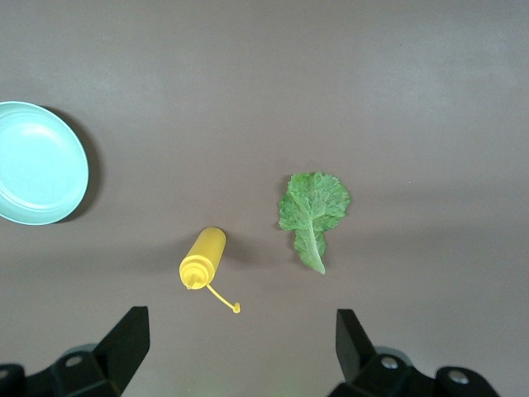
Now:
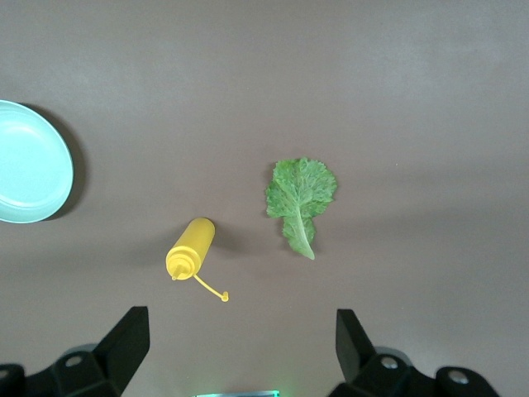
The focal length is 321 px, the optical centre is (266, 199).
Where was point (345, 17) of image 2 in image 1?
[366, 37]
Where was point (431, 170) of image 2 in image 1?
[444, 189]
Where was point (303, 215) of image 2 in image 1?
[315, 229]
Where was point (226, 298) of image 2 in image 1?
[237, 310]
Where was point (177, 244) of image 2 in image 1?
[191, 252]
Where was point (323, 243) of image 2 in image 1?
[333, 257]
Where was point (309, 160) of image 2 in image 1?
[324, 175]
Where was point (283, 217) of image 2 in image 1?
[295, 230]
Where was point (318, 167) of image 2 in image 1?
[332, 182]
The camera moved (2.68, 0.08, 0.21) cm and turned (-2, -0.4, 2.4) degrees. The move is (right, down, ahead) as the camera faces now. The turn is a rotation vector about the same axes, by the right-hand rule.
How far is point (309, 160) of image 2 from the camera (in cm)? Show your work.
Same point in image 1: (324, 175)
Lens distortion: small
Corrected for the turn = (324, 175) rotated by (2, 0.4, -2.4) degrees = (325, 161)
Parallax in x = 325 - 309 = 16 px
Pixels from centre = 325 - 266 = 59 px
Depth = (focal length * move right - pixels from centre * move ahead) / parallax = (321 * 2.68 - 59 * 0.21) / 16 = (860.28 - 12.39) / 16 = 847.89 / 16 = 53.0 cm
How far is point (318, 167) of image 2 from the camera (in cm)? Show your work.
Same point in image 1: (332, 182)
Lens distortion: small
Corrected for the turn = (332, 182) rotated by (2, 0.4, -2.4) degrees = (334, 168)
Parallax in x = 334 - 318 = 16 px
Pixels from centre = 334 - 266 = 68 px
Depth = (focal length * move right - pixels from centre * move ahead) / parallax = (321 * 2.68 - 68 * 0.21) / 16 = (860.28 - 14.28) / 16 = 846 / 16 = 52.9 cm
